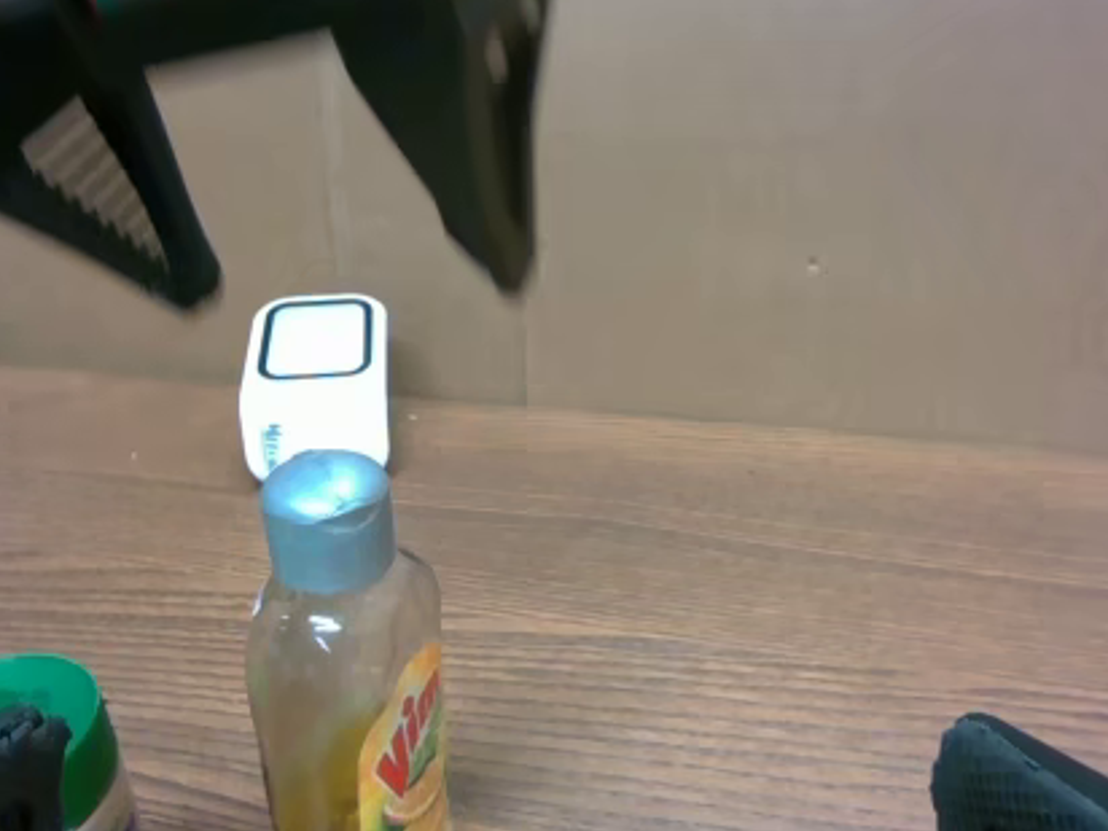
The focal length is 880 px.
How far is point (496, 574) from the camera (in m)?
0.459
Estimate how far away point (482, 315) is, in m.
0.644
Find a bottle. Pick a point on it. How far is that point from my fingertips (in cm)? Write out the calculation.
Where the fingertips would meet: at (518, 755), depth ≈ 9.5 cm
Bottle: at (345, 641), depth ≈ 21.1 cm
Forward = object depth − fingertip depth = 21.1 − 9.5 = 11.6 cm
Right of the fingertips ≈ -4.2 cm
Down from the fingertips ≈ 1.5 cm
Distance = √(forward² + right² + down²) = √(11.6² + (-4.2)² + 1.5²) = 12.4 cm
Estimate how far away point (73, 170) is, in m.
0.206
